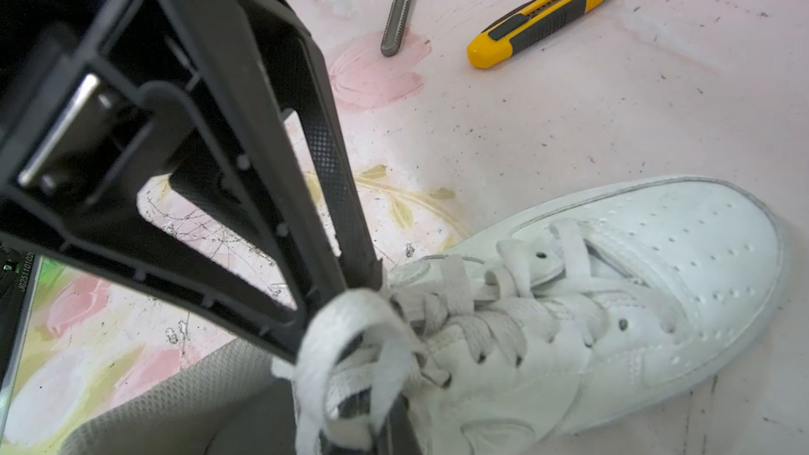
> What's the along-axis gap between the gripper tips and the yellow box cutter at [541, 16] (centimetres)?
26.3 centimetres
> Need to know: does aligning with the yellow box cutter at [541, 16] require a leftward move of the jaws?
nope
